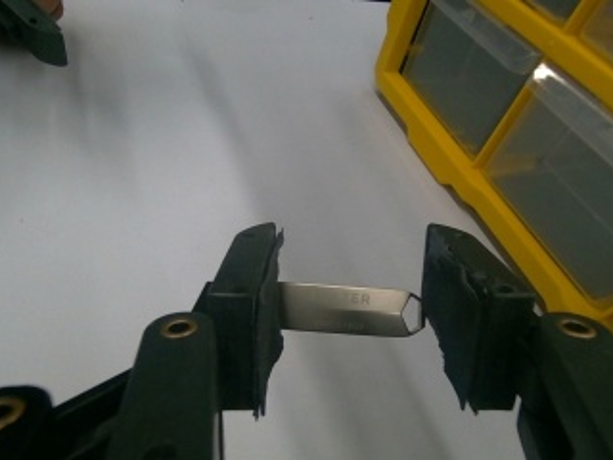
Say which is more distant from the camera: the flat silver metal strip @ (x=341, y=309) or the organizer @ (x=445, y=144).
Answer:
The organizer
the depth at the spot at (x=353, y=194)? Measure in mm.
Answer:
About 279 mm
Tell which is farther away: the spot at (x=29, y=94) or the spot at (x=240, y=23).
Answer:
The spot at (x=240, y=23)
Compare the depth of the spot at (x=305, y=234) and the spot at (x=393, y=110); which is closer to the camera?
Answer:
The spot at (x=305, y=234)
Determine whether the spot at (x=259, y=344) or the spot at (x=123, y=160) is closer to the camera.
Answer:
The spot at (x=259, y=344)
